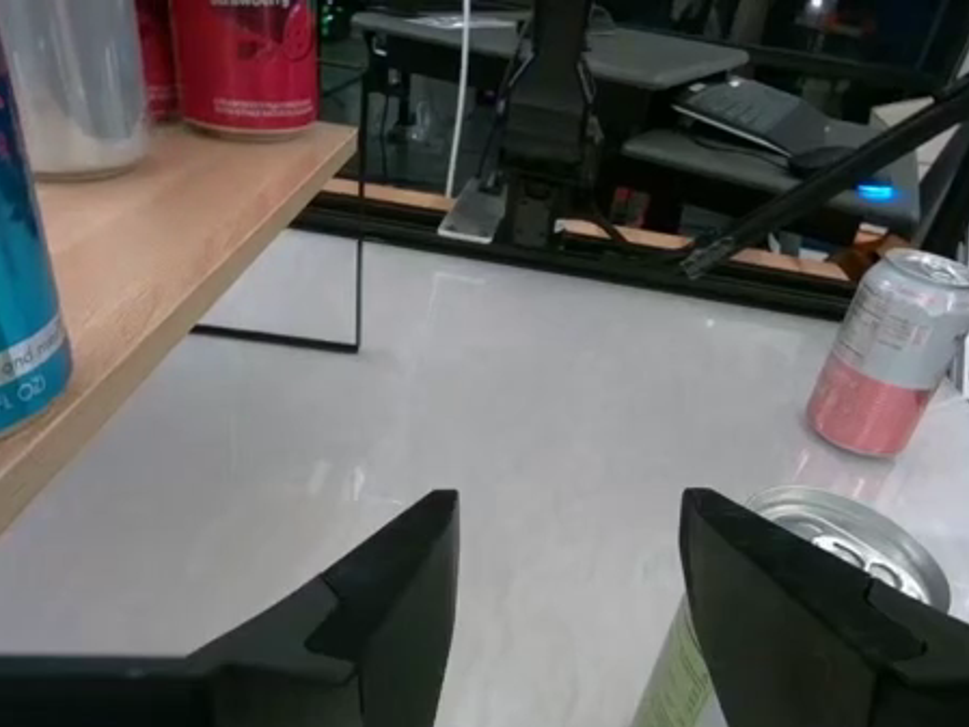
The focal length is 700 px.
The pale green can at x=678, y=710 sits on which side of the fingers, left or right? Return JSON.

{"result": "right"}

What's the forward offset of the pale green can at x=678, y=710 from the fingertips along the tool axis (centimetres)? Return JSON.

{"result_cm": 6.3}

